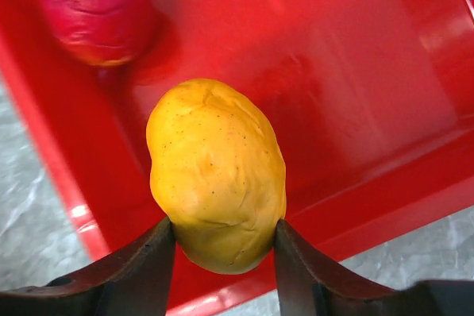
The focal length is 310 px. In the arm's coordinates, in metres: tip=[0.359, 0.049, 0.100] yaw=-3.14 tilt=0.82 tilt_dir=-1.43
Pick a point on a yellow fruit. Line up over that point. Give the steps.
Yellow fruit: at (217, 182)
Where the gripper would land: (223, 227)
Error right in the image ≈ 0.002 m
Error up in the image ≈ 0.023 m
Image right, in the arm's axes = (cos(yaw), sin(yaw)) = (cos(-3.14), sin(-3.14)) = (-1.000, -0.002)
Image up, in the arm's axes = (-sin(yaw), cos(yaw)) = (0.002, -1.000)
Move = error right · image right + error up · image up = 0.002 · (-1.000, -0.002) + 0.023 · (0.002, -1.000) = (-0.002, -0.023) m
New position = tip + move = (0.359, 0.049) + (-0.002, -0.023) = (0.357, 0.026) m
Length of the move = √((-0.002)² + (-0.023)²) = 0.023 m
Lined up already (within 0.02 m)? 0.023 ≥ 0.02, so no
